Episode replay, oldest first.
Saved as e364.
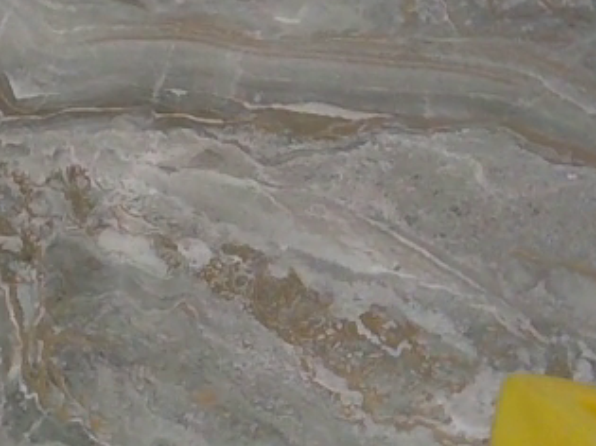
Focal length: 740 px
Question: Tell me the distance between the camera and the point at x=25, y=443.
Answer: 316 millimeters

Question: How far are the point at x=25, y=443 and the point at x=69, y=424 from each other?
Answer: 20 millimeters

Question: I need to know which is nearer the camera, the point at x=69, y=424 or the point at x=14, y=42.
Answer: the point at x=69, y=424

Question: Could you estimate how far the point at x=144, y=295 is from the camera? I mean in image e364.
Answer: 338 millimeters

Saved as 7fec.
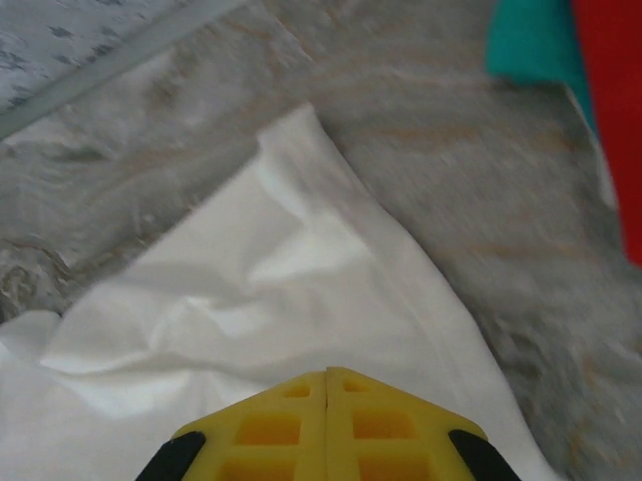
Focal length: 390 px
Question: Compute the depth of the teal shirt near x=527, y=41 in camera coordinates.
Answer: 149 millimeters

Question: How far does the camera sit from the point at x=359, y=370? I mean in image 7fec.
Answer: 192 millimeters

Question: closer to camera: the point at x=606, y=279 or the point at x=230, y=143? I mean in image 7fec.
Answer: the point at x=606, y=279

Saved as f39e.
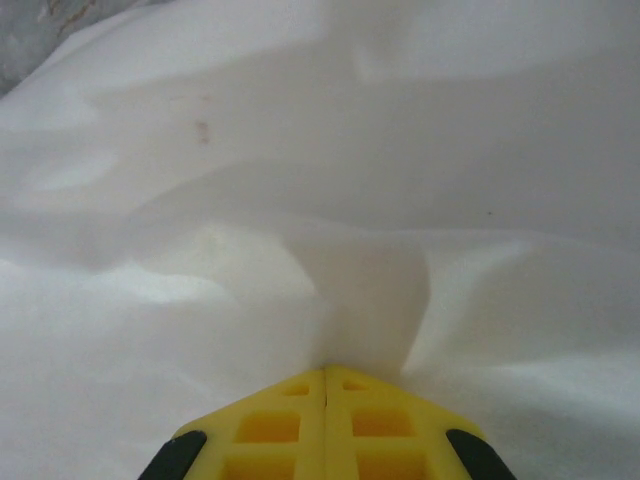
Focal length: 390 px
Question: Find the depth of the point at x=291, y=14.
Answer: 95 millimeters

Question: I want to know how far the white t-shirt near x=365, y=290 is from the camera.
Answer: 92 millimeters

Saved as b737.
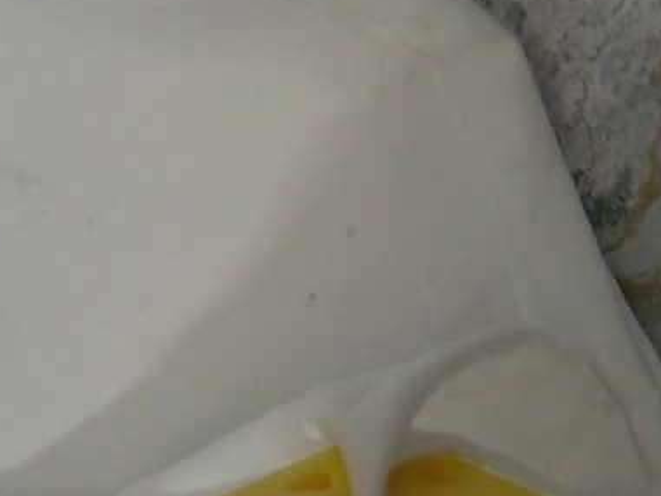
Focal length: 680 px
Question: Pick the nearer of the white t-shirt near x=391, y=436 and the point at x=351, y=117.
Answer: the white t-shirt near x=391, y=436

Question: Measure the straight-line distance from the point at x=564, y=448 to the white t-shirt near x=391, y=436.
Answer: 78 millimeters

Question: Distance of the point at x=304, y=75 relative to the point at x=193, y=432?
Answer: 120 millimeters

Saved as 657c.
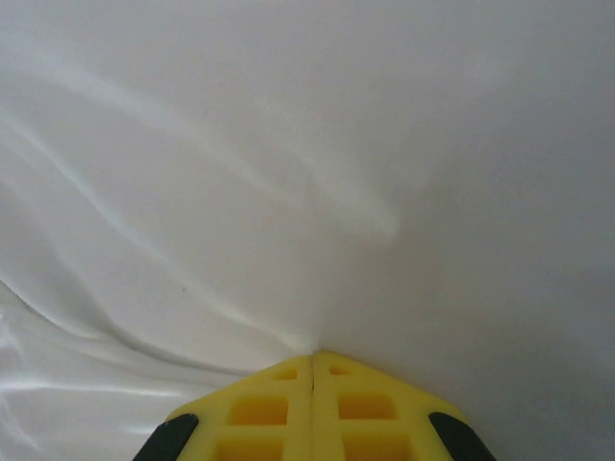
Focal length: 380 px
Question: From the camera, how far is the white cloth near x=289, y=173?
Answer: 94 millimeters

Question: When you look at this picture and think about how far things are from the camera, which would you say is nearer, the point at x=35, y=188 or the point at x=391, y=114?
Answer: the point at x=391, y=114

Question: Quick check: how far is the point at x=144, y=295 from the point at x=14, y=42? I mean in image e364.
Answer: 172 millimeters

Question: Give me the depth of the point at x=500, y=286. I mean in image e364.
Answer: 332 millimeters

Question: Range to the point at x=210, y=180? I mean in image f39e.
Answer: 110 millimeters

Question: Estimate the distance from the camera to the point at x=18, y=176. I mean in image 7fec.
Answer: 324 millimeters

